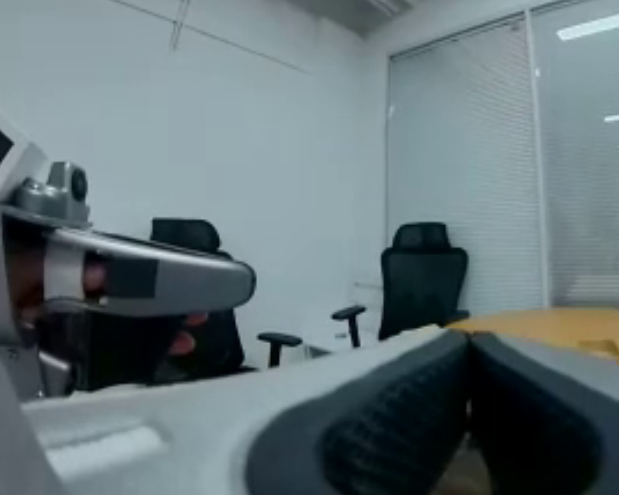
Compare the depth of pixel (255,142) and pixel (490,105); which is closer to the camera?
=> pixel (490,105)
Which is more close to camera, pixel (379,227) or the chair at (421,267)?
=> chair at (421,267)
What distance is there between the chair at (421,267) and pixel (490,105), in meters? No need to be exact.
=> 1.0
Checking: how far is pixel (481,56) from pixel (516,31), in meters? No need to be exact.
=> 0.3
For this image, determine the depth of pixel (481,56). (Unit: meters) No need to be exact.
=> 1.7
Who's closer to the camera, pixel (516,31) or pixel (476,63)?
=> pixel (516,31)
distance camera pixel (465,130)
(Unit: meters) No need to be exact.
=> 1.8
